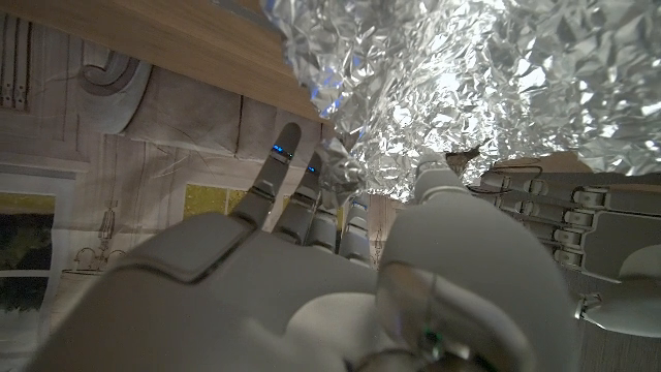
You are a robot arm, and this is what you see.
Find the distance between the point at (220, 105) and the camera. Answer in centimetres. approx. 46.6 cm
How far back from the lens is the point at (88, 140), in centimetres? approx. 39.2 cm
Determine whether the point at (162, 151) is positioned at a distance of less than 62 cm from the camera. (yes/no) yes
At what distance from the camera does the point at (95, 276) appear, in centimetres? approx. 40.0 cm
